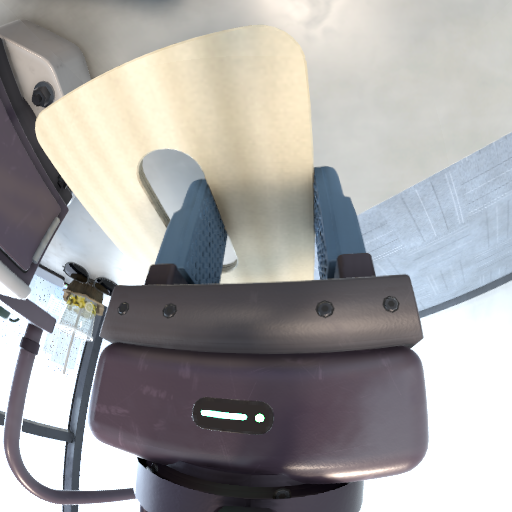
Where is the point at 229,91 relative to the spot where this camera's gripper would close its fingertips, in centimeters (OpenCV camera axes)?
(-1.4, -3.0, -5.2)

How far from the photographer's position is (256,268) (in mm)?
168

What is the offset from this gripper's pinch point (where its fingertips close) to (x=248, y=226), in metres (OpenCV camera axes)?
(-0.009, 0.013, 0.007)

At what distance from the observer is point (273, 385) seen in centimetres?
5.3

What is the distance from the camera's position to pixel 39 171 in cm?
16.7

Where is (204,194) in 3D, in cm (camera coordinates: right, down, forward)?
(-2.3, -2.8, 11.1)

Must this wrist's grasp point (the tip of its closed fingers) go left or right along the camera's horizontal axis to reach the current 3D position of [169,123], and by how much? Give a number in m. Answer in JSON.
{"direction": "left", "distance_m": 0.039}

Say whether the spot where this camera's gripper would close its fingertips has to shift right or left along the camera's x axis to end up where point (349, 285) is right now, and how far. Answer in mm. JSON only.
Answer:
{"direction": "right", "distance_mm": 20}

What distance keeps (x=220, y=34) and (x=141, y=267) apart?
160mm

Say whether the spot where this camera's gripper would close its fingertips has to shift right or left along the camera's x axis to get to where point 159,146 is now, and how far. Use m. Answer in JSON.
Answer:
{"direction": "left", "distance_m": 0.046}

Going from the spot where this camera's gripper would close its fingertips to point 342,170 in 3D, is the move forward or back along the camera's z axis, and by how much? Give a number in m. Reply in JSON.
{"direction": "forward", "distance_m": 0.120}

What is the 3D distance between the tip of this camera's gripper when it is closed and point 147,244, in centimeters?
8.1

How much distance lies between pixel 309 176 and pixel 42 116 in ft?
0.425

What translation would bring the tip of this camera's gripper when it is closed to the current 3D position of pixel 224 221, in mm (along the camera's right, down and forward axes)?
(-22, 10, 5)

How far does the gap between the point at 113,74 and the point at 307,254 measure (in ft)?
0.448

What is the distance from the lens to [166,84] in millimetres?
73

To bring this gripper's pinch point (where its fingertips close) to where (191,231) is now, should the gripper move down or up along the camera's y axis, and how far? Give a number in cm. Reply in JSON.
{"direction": "down", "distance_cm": 1.9}

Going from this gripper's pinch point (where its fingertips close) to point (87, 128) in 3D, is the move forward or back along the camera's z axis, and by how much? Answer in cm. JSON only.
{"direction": "back", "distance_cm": 4.3}

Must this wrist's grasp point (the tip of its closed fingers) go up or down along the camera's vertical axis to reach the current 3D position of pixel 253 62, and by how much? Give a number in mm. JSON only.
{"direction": "up", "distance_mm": 36}

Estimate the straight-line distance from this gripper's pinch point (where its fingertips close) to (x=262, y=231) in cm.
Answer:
1.8
